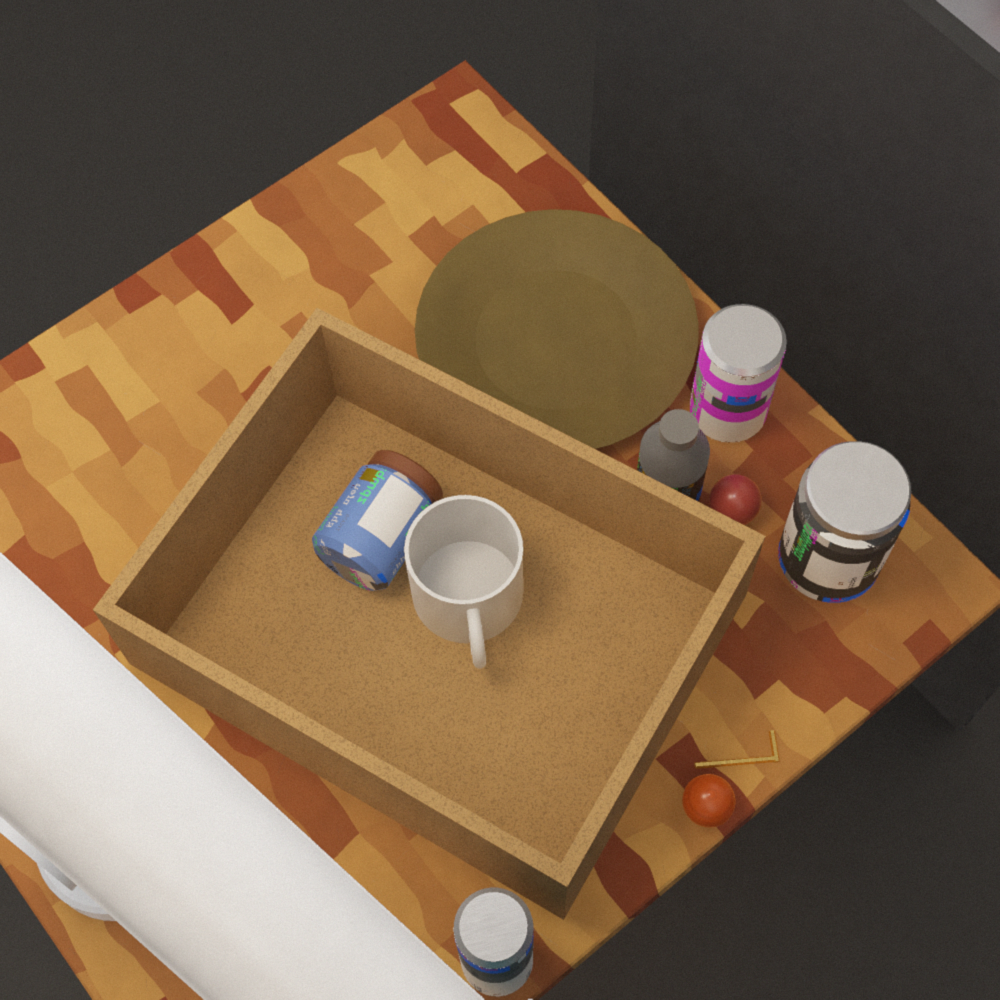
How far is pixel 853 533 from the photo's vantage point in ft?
3.857

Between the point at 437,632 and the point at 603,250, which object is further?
the point at 603,250

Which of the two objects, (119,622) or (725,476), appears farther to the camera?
(725,476)

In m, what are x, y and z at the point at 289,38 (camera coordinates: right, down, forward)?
(-0.329, -0.721, 2.498)

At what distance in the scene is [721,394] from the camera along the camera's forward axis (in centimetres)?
128.7

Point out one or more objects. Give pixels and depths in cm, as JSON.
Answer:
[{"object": "can", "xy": [494, 941], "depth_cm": 105.5}]

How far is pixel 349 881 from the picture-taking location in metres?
0.604

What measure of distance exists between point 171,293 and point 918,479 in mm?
802

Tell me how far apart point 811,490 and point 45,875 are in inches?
24.95

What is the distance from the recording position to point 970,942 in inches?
74.64

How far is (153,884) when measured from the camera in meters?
0.568

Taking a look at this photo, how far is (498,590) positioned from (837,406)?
2.216ft

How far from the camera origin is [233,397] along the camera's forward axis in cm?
138.6

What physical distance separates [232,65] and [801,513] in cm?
157.9

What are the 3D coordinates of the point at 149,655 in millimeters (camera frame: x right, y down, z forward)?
(-264, 117, 1205)

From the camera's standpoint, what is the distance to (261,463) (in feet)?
4.271

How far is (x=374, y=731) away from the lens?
4.112 ft

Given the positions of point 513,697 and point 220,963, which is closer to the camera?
point 220,963
